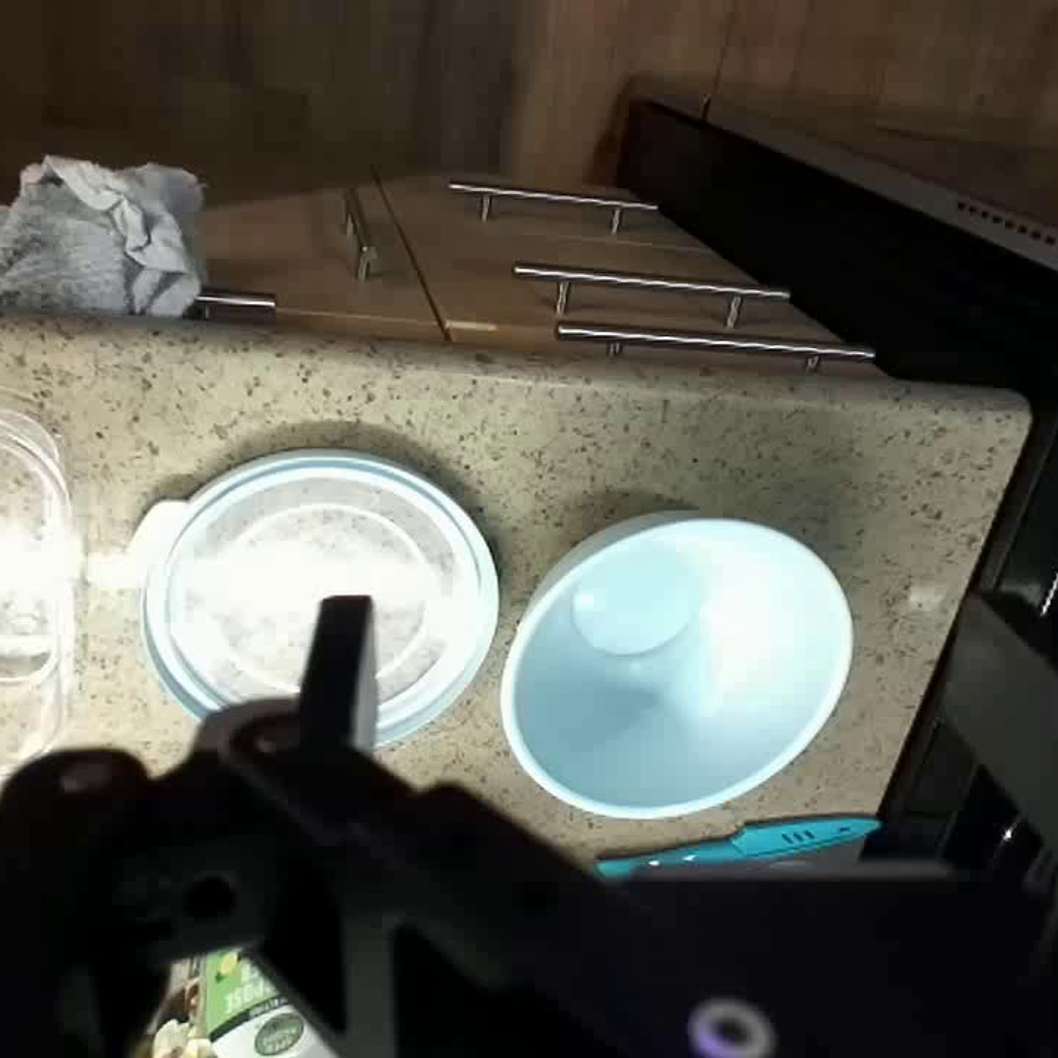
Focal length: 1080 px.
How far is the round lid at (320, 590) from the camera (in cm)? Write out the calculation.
True size ≈ 18.3 cm
Edge pixels: (154, 565), (495, 618)
Size in the image = √((495 − 154)² + (618 − 565)²) = 345 px
Distance = focal length × true size ÷ size in the image = 1080 × 18.3 ÷ 345 = 57.3 cm
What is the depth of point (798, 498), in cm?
60.6
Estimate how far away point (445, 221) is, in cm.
93.9
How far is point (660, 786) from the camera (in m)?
0.600
